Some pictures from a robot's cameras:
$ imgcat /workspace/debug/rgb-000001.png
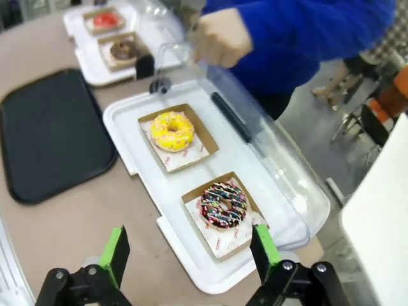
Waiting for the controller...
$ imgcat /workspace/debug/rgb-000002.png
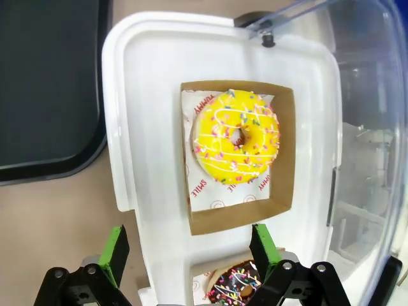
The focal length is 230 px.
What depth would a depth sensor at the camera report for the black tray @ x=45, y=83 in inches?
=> 6.8
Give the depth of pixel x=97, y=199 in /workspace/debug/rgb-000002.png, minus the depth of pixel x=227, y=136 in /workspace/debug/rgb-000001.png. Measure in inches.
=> -13.8
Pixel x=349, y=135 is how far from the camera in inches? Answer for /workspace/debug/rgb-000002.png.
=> 12.9
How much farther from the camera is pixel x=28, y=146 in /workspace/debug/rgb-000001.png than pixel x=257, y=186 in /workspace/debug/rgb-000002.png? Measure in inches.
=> 5.4
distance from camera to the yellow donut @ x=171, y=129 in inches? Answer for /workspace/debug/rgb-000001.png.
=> 19.7
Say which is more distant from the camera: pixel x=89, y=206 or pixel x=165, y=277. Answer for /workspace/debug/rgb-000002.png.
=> pixel x=165, y=277
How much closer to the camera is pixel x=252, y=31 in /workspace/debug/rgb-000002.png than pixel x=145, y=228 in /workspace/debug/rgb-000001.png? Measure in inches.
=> 8.3
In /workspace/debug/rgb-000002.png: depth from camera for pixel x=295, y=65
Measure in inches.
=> 10.8
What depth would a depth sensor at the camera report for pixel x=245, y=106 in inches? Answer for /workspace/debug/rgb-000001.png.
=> 14.2
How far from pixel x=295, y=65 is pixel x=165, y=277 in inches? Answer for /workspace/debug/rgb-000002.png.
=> 12.4
